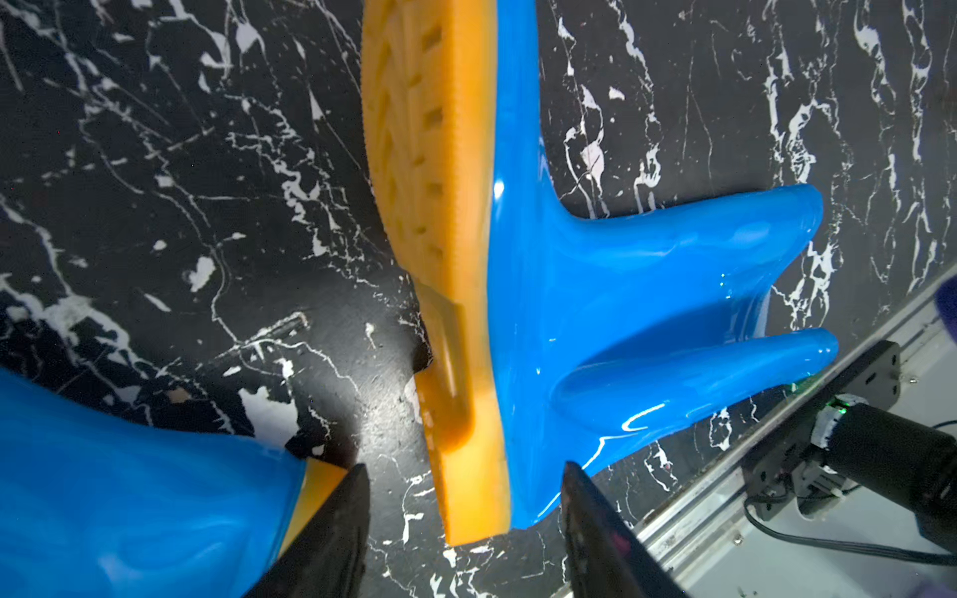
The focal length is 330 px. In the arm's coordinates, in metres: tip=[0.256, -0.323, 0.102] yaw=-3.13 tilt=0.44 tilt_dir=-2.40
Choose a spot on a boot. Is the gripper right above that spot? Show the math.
Boot: at (647, 310)
Going straight down, the gripper lands at: (412, 364)
Error right in the image ≈ 0.148 m
Error up in the image ≈ 0.017 m
Image right, in the arm's axes = (cos(yaw), sin(yaw)) = (cos(-3.13), sin(-3.13)) = (-1.000, -0.012)
Image up, in the arm's axes = (-sin(yaw), cos(yaw)) = (0.012, -1.000)
Move = error right × image right + error up × image up = 0.148 × (-1.000, -0.012) + 0.017 × (0.012, -1.000) = (-0.148, -0.019) m
New position = tip + move = (0.256, -0.323) + (-0.148, -0.019) = (0.108, -0.342) m
Length of the move = √((-0.148)² + (-0.019)²) = 0.149 m
Lined up (within 0.02 m)? 0.149 ≥ 0.02, so no
